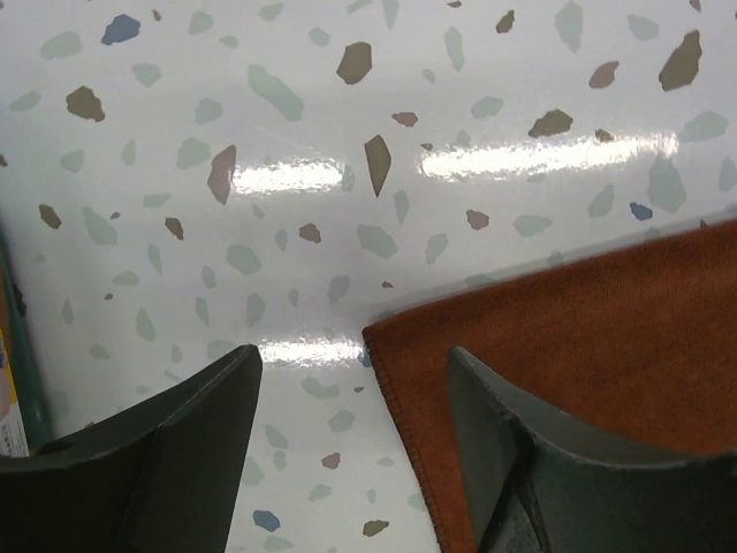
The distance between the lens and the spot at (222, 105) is 21 cm.
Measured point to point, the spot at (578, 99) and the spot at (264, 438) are 22 cm apart.
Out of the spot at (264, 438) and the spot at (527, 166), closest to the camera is the spot at (527, 166).
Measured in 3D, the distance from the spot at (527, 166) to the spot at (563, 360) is 9 cm.
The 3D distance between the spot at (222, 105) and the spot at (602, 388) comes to 22 cm.
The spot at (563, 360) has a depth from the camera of 21 cm.
